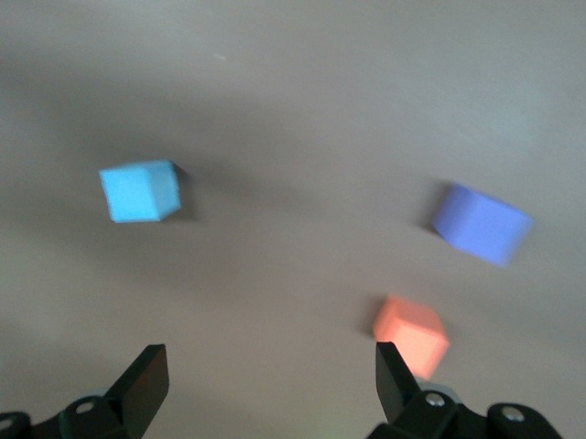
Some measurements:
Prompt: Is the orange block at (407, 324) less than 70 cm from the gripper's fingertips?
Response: Yes.

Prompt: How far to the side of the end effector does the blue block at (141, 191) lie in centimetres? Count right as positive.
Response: -15.9

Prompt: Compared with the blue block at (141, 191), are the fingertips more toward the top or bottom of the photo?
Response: Bottom.

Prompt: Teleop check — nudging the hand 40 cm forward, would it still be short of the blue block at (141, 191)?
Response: No.

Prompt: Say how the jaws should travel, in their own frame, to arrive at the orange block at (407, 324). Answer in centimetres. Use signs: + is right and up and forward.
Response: 14.5, -9.0, 24.1

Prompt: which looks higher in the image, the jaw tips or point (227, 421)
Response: The jaw tips.

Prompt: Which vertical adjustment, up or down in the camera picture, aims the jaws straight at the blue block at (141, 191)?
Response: up

